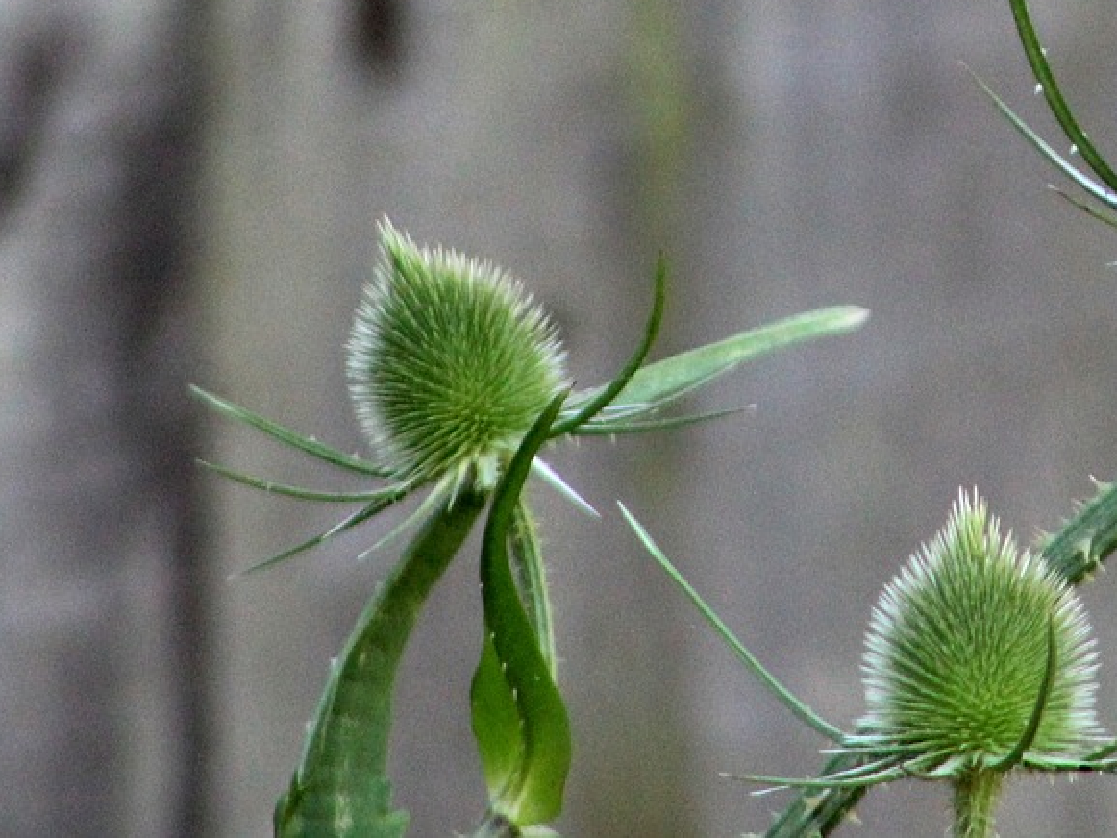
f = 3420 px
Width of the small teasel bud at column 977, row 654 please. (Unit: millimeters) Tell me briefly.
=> It's about 24 mm across.
